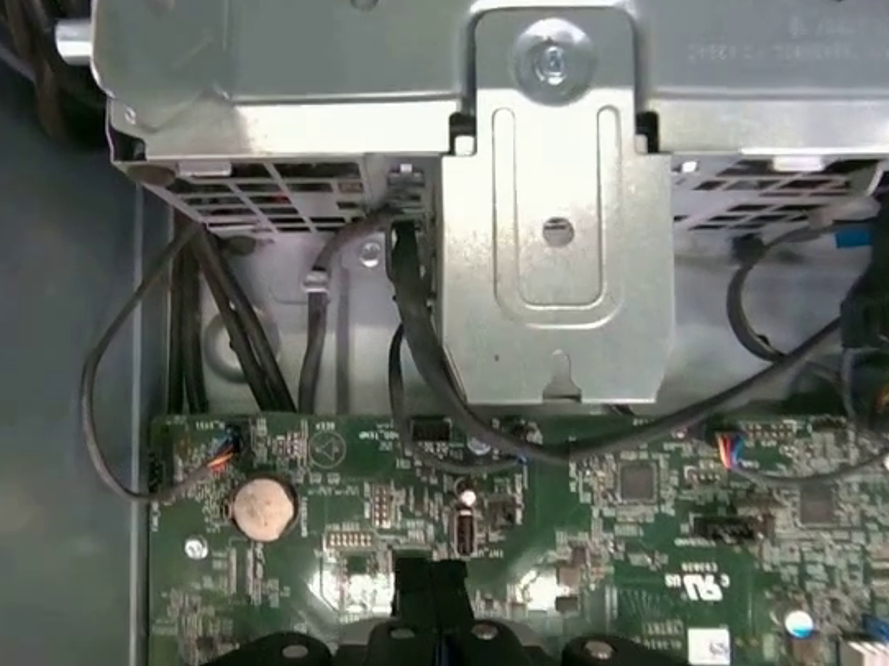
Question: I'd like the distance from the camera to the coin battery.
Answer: 21.1 centimetres

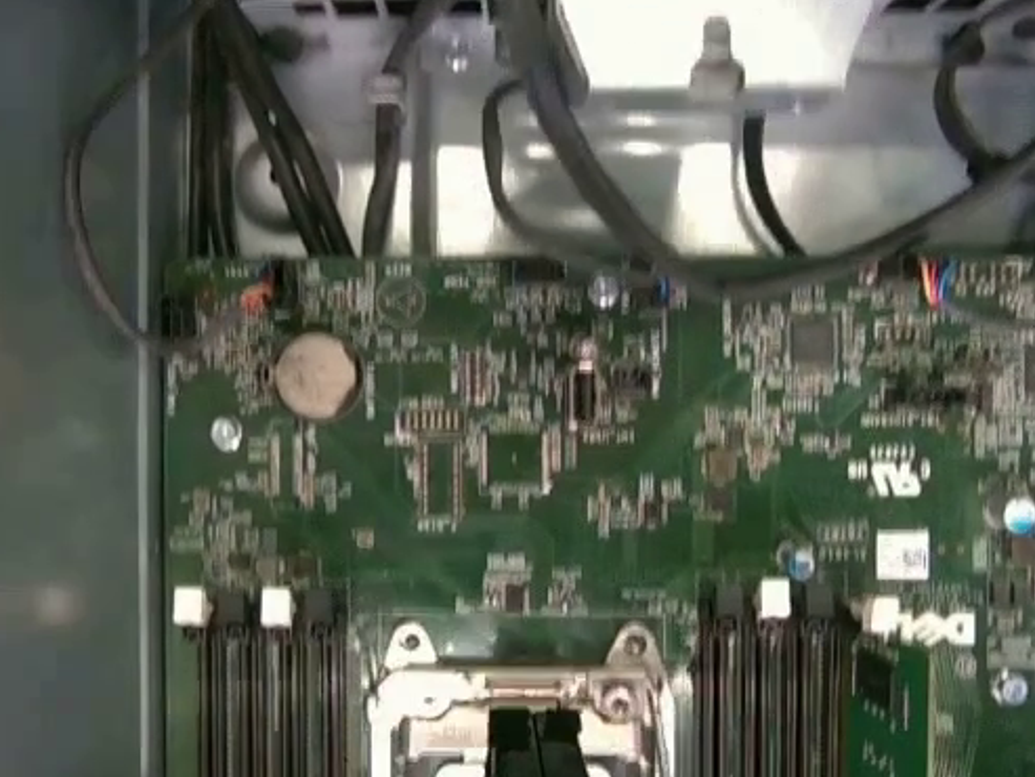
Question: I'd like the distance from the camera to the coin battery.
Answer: 20.3 centimetres

